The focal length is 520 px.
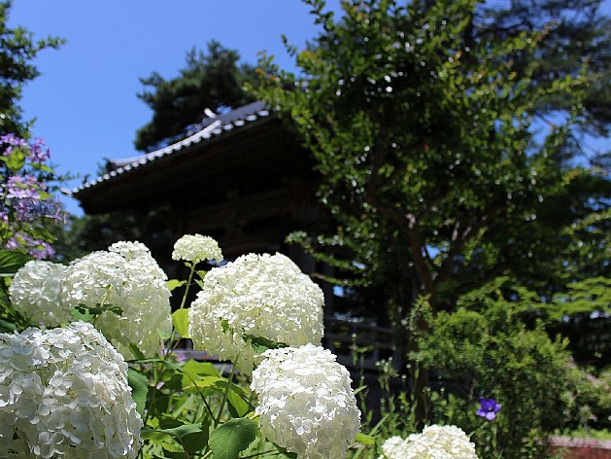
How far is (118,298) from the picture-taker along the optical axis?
1.33 meters

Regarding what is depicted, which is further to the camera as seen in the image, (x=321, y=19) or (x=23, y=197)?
(x=321, y=19)

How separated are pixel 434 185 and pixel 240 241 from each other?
2.97m

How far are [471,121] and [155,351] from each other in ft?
13.6

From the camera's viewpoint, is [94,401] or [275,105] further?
[275,105]

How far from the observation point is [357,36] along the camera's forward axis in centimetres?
493

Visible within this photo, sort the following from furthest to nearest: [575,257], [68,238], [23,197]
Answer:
[68,238] > [575,257] > [23,197]

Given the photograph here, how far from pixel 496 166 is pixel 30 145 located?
4.07m

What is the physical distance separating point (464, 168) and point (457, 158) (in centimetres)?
14

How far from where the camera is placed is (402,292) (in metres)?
5.69

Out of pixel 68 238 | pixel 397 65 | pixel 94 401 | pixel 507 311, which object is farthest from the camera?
pixel 68 238

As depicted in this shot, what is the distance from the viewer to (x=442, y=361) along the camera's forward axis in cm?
364

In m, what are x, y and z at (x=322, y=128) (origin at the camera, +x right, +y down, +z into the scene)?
(0.16, -1.00, 5.20)

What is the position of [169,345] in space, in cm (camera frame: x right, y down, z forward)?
(-43, 37, 163)

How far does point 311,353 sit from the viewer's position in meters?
1.05

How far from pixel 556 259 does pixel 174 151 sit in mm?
4337

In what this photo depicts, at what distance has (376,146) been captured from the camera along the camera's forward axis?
5.02m

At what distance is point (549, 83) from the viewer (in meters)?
5.48

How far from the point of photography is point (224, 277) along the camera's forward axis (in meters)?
1.36

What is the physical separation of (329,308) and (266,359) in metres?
5.23

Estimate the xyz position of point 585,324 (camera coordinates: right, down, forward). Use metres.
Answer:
(5.69, 1.93, 10.89)

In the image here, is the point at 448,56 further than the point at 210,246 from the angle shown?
Yes

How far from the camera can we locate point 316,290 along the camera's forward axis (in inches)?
59.0
